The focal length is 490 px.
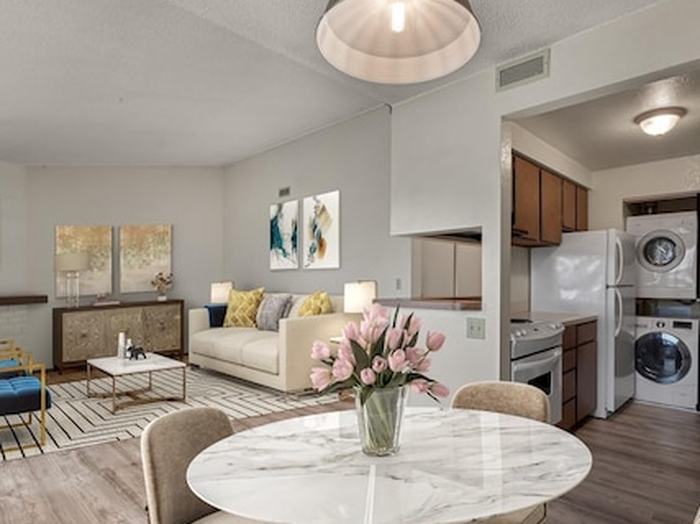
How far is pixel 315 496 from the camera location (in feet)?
3.44

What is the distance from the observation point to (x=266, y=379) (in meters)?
4.85

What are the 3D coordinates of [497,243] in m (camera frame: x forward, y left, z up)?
(2.74, -0.85, 0.11)

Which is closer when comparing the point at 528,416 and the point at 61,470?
the point at 528,416

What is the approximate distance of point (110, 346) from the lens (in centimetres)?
664

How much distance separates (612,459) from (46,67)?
477 centimetres

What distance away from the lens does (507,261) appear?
9.20 ft

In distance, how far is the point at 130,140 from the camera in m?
5.69

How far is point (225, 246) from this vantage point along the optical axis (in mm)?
7743

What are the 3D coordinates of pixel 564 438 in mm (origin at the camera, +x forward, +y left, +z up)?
(1394, -643, -527)

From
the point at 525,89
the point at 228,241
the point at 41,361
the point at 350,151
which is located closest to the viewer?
the point at 525,89

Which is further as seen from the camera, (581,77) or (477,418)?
(581,77)

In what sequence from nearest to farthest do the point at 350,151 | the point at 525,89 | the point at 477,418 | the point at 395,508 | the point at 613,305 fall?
the point at 395,508 → the point at 477,418 → the point at 525,89 → the point at 613,305 → the point at 350,151

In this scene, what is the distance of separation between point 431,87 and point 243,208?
4.61 metres

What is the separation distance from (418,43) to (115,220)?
6472 mm

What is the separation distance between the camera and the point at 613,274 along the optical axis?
4148 millimetres

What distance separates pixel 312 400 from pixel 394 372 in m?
3.55

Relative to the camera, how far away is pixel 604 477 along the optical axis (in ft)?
9.29

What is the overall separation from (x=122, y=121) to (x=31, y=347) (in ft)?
10.8

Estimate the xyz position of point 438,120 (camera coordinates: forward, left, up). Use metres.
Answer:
(3.13, -0.58, 0.91)

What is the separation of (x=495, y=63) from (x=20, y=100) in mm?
3825

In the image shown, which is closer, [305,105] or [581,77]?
[581,77]

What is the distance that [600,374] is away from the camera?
415cm
